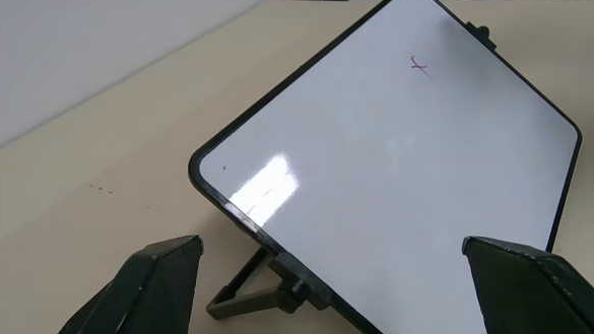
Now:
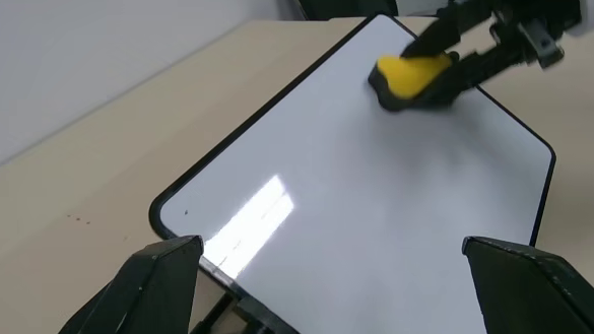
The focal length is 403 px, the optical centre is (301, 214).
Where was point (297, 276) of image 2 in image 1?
[330, 236]
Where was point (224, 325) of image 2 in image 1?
[248, 290]
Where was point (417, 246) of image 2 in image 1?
[446, 214]
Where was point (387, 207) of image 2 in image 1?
[417, 175]
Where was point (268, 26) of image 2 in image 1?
[285, 6]
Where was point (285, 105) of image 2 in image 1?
[319, 70]
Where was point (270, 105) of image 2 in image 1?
[304, 69]
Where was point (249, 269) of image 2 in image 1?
[284, 226]
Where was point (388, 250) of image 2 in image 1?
[418, 216]
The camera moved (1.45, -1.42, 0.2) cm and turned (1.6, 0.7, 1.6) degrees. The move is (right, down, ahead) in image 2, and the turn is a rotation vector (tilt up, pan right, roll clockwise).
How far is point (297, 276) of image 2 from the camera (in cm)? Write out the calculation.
In image 1: (330, 236)
Lens distortion: small
With the camera's turn undone = (330, 236) rotated by (-1.6, -0.7, -1.6) degrees = (326, 247)
Shift in x = 326 - 297 = 29 px
Pixels from centre = 326 - 301 = 25 px
Depth = (focal length * move right - pixels from centre * move ahead) / shift = (403 * 1.45 - 25 * 0.2) / 29 = (584.35 - 5) / 29 = 579.35 / 29 = 20.0 cm
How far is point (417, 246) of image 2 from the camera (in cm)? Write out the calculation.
In image 1: (446, 214)
Lens distortion: small
With the camera's turn undone = (446, 214) rotated by (-1.6, -0.7, -1.6) degrees = (441, 221)
Shift in y = 221 - 246 = -25 px
Pixels from centre = 221 - 214 = 7 px
Depth = (focal length * move down - pixels from centre * move ahead) / shift = (403 * (-1.42) - 7 * 0.2) / (-25) = (-572.26 - 1.4) / (-25) = -573.66 / (-25) = 22.9 cm
